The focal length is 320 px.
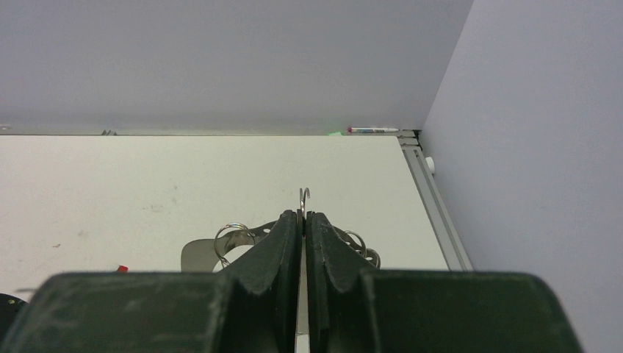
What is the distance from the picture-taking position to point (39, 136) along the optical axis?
2.278 feet

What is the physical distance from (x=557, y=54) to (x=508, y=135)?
13.3cm

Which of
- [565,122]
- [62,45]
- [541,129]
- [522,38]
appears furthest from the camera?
[62,45]

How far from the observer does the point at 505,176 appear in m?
0.516

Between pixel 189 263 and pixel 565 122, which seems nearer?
pixel 565 122

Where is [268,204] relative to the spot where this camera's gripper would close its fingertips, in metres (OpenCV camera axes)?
(-0.074, 0.036, 0.457)

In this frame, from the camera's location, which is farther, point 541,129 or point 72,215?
point 72,215

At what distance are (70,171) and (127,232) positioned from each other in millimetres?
211

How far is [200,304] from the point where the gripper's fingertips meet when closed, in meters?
0.117

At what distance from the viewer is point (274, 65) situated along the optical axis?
65.7cm

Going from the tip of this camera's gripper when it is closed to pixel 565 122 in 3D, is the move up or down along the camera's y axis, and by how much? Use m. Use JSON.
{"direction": "up", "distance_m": 0.088}

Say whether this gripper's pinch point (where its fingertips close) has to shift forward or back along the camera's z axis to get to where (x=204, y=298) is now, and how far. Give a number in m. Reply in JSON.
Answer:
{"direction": "back", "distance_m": 0.116}

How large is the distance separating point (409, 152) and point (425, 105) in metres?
0.122

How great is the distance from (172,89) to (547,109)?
0.678 metres

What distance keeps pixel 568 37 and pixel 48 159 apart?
0.916 m

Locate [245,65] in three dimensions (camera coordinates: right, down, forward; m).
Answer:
(-0.130, -0.226, 0.653)

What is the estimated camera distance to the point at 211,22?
58.2 centimetres

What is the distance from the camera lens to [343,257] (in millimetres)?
89

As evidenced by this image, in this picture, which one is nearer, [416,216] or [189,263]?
[189,263]

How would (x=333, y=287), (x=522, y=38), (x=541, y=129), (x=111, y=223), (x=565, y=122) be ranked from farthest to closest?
(x=111, y=223), (x=522, y=38), (x=541, y=129), (x=565, y=122), (x=333, y=287)

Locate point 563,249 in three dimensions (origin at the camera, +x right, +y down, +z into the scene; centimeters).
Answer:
(33.2, 9.6, 41.0)

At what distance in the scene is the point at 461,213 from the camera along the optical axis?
0.633 metres

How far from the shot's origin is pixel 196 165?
0.665 metres

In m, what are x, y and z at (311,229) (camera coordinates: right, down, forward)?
(0.001, 0.019, 0.118)

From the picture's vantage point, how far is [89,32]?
1.906ft

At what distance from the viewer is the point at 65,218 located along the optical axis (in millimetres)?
555

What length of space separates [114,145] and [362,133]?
0.566m
